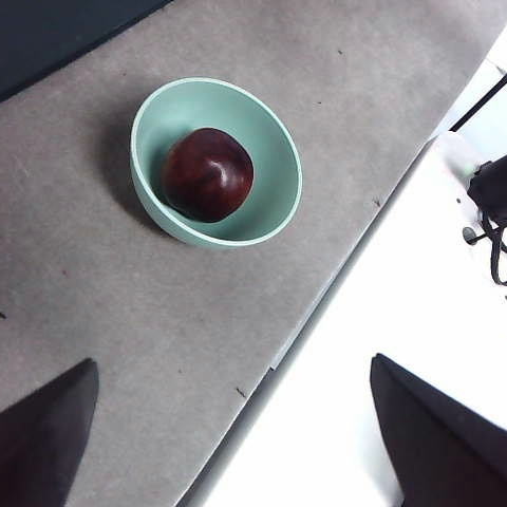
Of the apple and the bowl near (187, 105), the fingertips are closer to the apple.
